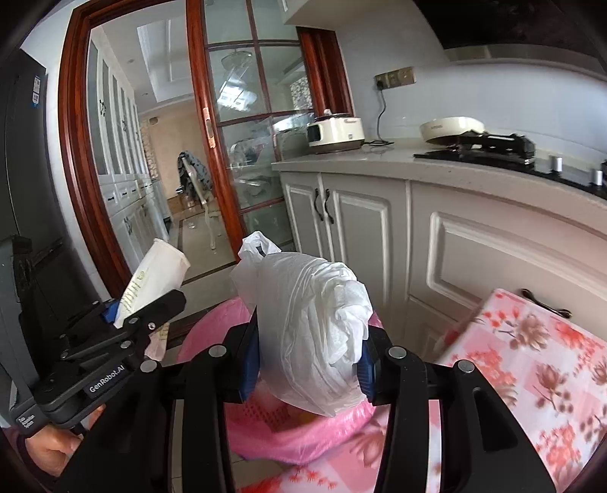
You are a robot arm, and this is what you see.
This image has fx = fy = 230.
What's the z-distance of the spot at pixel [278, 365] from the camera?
0.094 meters

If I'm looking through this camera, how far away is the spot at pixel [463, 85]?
0.597 meters

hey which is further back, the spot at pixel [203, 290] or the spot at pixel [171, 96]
the spot at pixel [171, 96]

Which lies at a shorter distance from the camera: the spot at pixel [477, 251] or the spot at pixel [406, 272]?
the spot at pixel [477, 251]

